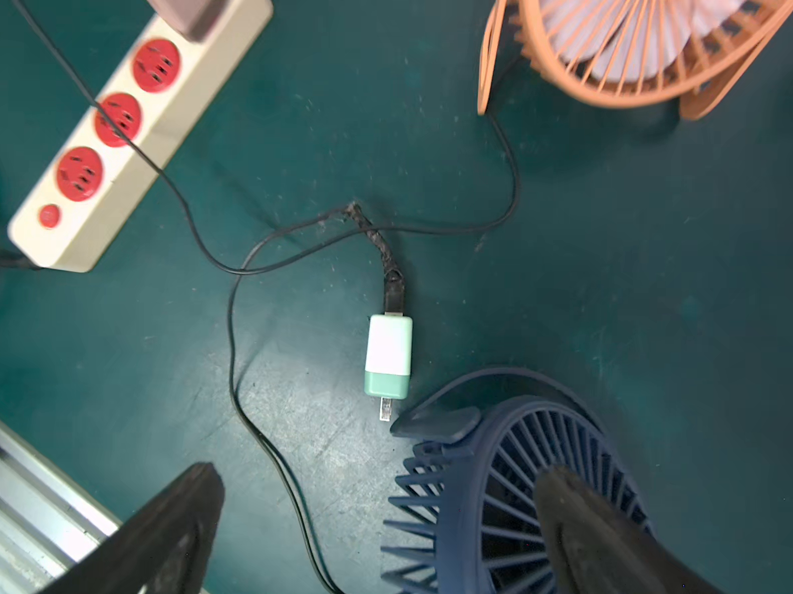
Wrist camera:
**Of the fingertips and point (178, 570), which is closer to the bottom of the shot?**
Point (178, 570) is nearer the bottom of the shot than the fingertips.

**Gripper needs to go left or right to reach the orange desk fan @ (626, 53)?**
The answer is right.

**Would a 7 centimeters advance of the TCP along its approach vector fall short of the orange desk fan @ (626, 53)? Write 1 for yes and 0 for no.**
1

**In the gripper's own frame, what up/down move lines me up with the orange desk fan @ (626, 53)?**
It's 11.5 centimeters up.

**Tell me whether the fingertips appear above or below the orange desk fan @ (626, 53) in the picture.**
In the picture, the fingertips are below the orange desk fan @ (626, 53).

